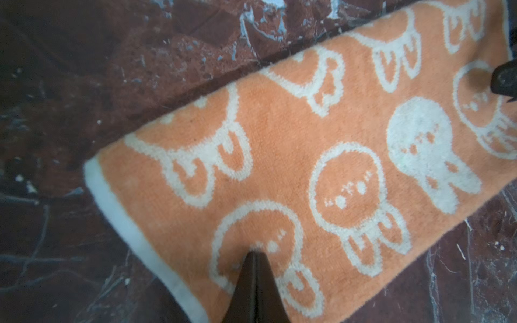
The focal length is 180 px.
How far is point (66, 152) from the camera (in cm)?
8.2
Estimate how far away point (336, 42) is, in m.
0.097
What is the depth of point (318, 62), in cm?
9.3
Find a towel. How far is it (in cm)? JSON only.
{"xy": [325, 165], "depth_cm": 9.8}
